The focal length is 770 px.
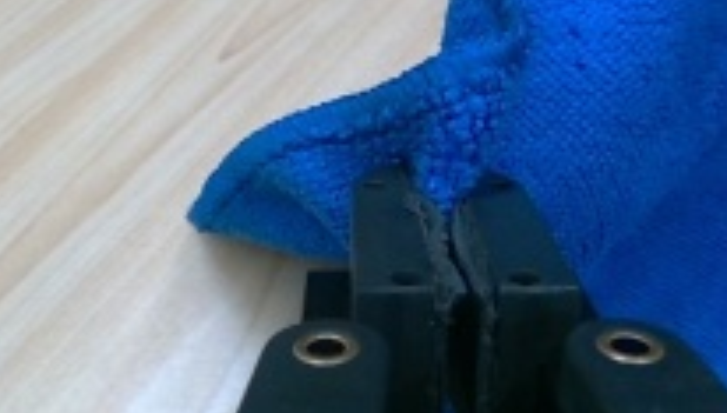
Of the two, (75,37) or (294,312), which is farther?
(75,37)

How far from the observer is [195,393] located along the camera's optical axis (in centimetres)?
18.6

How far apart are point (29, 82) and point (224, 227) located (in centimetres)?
10.8

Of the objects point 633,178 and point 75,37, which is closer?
point 633,178

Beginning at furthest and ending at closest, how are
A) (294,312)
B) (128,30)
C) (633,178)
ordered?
(128,30) > (294,312) > (633,178)

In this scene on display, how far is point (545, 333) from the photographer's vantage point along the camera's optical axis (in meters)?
0.080

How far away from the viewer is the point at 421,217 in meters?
0.098

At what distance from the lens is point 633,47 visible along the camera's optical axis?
0.125 meters

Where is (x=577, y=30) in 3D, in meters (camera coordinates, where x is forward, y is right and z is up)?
(0.120, 0.033, 0.027)

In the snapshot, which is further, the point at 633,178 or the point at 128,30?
the point at 128,30

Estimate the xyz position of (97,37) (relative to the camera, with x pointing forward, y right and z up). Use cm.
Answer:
(27.3, -9.3, 5.9)

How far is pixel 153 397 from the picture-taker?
187mm

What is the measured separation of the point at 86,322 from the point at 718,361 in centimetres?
15.7

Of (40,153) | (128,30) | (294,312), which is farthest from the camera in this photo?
(128,30)

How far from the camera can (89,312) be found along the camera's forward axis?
20.5cm

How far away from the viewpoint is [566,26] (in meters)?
0.119

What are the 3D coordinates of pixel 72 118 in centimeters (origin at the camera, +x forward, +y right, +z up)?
(25.0, -9.4, 2.8)

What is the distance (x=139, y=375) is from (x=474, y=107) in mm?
126

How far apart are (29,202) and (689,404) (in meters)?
0.211

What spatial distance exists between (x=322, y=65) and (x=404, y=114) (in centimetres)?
14.5

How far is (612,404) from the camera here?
0.066 meters

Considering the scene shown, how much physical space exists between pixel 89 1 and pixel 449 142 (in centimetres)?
22.3

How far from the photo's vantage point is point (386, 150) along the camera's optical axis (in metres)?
0.112
